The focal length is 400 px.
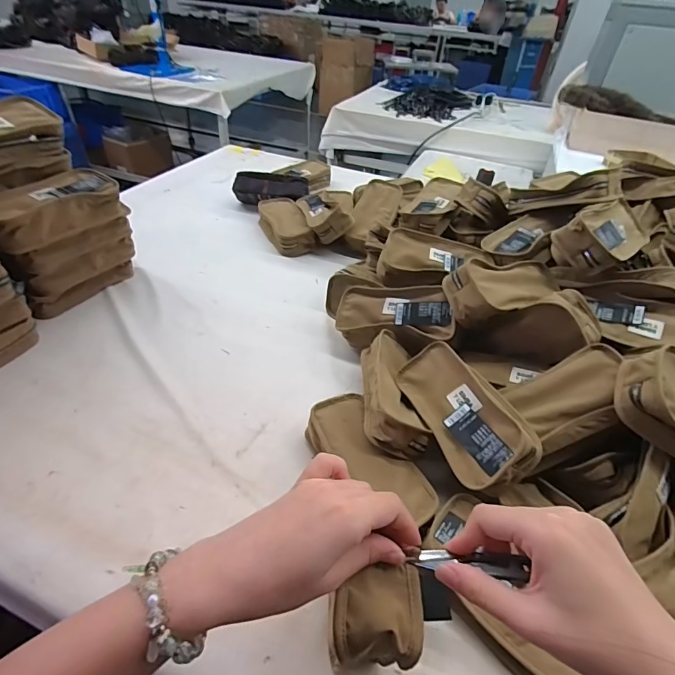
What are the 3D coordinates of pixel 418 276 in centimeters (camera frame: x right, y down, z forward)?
(13.0, -9.8, 64.5)

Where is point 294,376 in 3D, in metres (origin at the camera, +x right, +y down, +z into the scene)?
(-0.066, 0.060, 0.614)

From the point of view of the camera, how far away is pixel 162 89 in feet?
7.097

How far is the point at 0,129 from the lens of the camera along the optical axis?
1.841 feet

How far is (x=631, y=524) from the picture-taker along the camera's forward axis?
38.2 centimetres

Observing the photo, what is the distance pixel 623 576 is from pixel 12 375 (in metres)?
0.730

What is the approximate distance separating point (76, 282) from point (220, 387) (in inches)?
13.05

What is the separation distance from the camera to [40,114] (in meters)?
0.611

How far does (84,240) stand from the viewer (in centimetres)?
64.8

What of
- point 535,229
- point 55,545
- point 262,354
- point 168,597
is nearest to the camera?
point 168,597

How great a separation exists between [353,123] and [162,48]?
4.234ft

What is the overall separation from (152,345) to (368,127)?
5.687 feet

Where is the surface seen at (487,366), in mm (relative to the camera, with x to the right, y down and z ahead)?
(212, 41, 566)

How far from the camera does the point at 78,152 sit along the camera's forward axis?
2.315 meters

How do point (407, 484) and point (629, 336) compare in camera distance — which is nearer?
point (407, 484)

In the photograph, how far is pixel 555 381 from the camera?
477mm

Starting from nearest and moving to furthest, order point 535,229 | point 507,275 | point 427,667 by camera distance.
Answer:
point 427,667, point 507,275, point 535,229

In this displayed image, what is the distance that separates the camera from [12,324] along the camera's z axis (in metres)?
0.585

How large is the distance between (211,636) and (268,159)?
1.266m

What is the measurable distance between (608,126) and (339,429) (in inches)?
55.64

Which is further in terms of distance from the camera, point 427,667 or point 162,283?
point 162,283

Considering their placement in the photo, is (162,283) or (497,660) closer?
(497,660)

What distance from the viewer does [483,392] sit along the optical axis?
46.3cm
